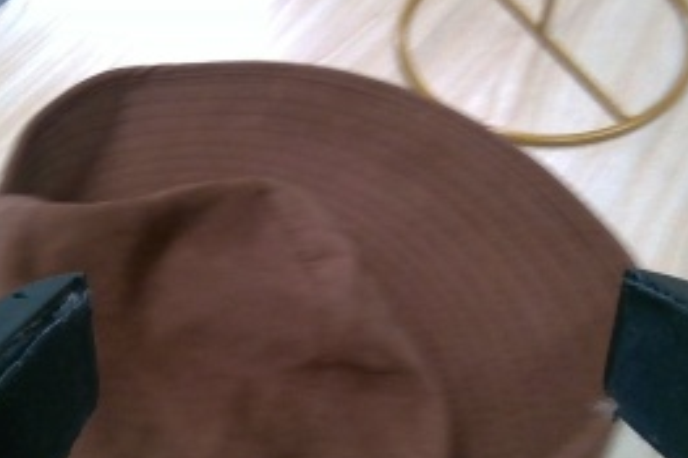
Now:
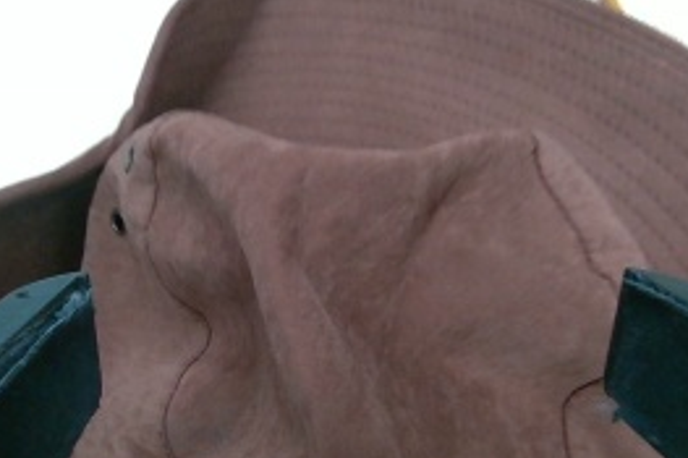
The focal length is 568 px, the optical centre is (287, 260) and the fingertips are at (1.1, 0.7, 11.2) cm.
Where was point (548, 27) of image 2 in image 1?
[340, 101]
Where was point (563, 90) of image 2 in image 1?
[359, 147]
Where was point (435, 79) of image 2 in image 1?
[262, 153]
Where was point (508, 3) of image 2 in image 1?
[308, 87]
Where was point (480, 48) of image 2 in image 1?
[293, 124]
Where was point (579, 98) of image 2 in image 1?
[371, 152]
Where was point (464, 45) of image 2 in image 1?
[281, 124]
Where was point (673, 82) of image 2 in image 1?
[432, 130]
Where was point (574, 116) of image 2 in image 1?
[370, 167]
